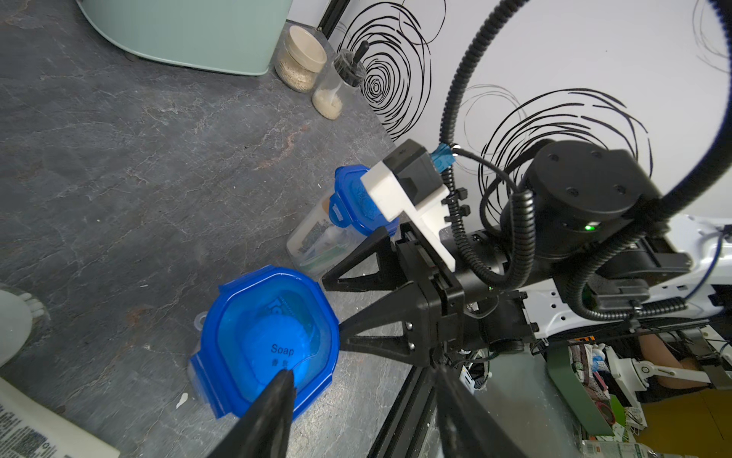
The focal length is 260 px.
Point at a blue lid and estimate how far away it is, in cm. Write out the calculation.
Location: (270, 326)
Edge pixels: (201, 341), (339, 341)
Size in the image = 339 − 201 = 138 px
Physical size ≈ 8.3 cm
Distance from the camera = focal length × physical size ÷ size in the image = 260 × 8.3 ÷ 138 = 15.6 cm
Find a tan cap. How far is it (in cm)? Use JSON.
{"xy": [303, 46], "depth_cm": 46.8}
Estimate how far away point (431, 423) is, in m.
0.38
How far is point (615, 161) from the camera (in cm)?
16.0
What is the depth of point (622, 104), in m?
0.49
